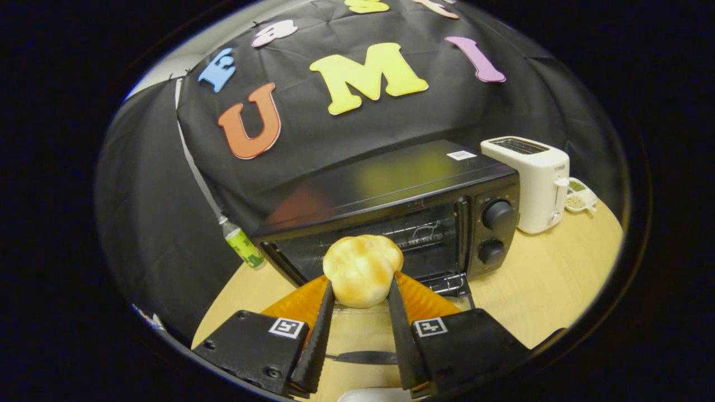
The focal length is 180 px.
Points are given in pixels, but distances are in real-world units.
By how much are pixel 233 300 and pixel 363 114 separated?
2.434 feet

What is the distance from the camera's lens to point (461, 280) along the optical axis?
0.631 feet

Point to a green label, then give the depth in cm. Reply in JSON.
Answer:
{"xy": [241, 243], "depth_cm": 39.6}

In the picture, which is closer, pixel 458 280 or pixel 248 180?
pixel 458 280

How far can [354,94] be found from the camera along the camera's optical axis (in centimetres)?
48.2

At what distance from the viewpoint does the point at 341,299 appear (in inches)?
4.27

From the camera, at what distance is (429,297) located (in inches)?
3.53

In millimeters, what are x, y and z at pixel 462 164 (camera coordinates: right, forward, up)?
(113, 178, 50)

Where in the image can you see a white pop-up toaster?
(531, 182)

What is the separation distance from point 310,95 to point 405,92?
315 millimetres

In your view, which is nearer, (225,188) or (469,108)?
(469,108)

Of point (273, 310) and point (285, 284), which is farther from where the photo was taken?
point (285, 284)

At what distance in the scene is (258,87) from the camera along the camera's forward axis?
458 mm

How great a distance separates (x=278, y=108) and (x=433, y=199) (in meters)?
0.635

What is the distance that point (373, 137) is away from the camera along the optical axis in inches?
20.84

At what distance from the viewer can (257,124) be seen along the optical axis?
0.520 m

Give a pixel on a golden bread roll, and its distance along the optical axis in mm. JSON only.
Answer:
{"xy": [361, 270], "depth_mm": 114}

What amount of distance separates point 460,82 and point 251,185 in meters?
0.898

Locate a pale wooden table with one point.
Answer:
(536,291)

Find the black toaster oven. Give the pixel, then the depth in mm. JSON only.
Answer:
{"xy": [390, 206], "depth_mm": 154}

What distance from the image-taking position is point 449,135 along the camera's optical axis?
49.8cm

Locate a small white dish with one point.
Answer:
(581,195)

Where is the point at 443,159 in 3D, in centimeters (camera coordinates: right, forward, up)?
(10.8, 21.8, 6.8)
